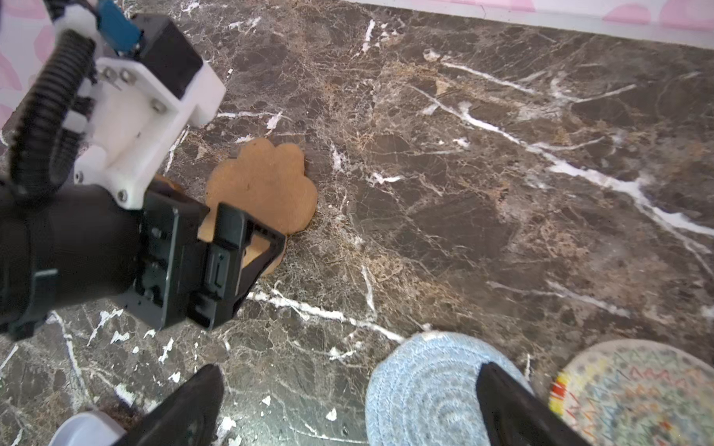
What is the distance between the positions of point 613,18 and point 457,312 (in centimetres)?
28.0

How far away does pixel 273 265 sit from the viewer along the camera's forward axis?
0.739ft

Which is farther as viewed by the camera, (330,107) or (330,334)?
(330,107)

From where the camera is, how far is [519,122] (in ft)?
0.728

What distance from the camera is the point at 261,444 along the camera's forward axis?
0.191 metres

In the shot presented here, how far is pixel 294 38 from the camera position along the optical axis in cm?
29.9

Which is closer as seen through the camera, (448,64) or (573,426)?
(573,426)

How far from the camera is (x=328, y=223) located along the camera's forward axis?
0.229 metres

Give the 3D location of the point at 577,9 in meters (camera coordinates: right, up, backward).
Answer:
(0.200, 0.182, -0.251)

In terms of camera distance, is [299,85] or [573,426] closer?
[573,426]

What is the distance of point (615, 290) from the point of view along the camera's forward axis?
178mm

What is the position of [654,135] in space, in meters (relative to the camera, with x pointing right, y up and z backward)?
(0.214, 0.059, -0.201)

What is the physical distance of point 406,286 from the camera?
0.202 meters

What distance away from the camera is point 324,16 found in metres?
0.300

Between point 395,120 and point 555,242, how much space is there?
0.510ft

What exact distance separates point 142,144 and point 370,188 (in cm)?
15.7

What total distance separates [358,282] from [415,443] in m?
0.104
